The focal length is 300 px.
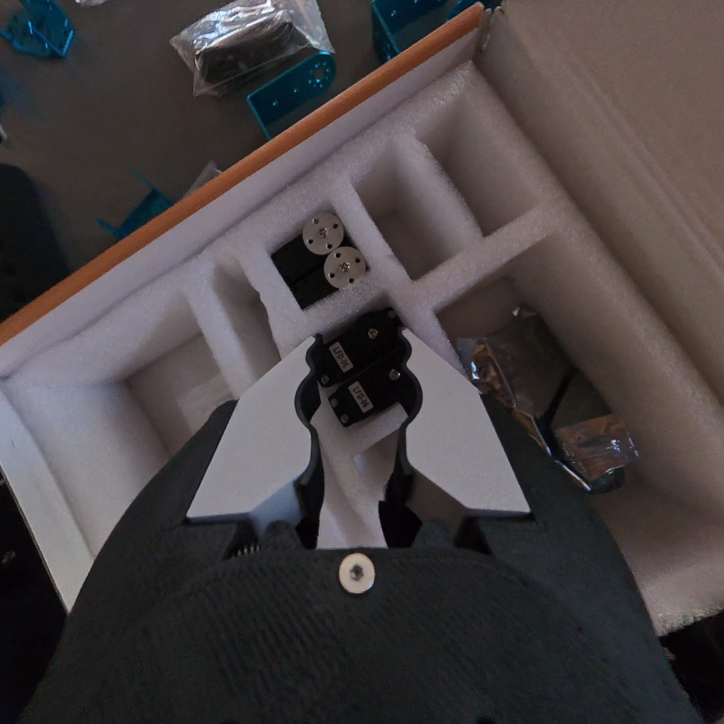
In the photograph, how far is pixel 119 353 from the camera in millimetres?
170

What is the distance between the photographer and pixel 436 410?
0.089 meters

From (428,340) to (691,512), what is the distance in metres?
0.145

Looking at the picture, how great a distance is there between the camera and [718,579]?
119 mm

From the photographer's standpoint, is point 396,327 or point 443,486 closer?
point 443,486

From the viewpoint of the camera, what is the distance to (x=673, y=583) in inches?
4.80

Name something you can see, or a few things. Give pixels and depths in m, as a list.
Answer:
- foil-wrapped packet [548, 411]: 0.137 m

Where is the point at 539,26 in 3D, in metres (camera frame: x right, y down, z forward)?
(0.071, -0.133, 0.121)

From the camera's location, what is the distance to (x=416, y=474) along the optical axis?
0.232ft

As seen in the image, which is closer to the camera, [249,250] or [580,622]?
[580,622]

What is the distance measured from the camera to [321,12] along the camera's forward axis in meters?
0.221

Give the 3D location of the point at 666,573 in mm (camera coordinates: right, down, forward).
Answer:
(124, 86, 124)

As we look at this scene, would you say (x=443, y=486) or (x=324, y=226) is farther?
(x=324, y=226)

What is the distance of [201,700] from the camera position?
0.126ft

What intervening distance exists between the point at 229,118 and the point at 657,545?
0.360 metres

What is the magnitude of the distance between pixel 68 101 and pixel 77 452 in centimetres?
27.7

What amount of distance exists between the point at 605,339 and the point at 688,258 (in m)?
0.039

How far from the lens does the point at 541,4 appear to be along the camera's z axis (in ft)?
0.393
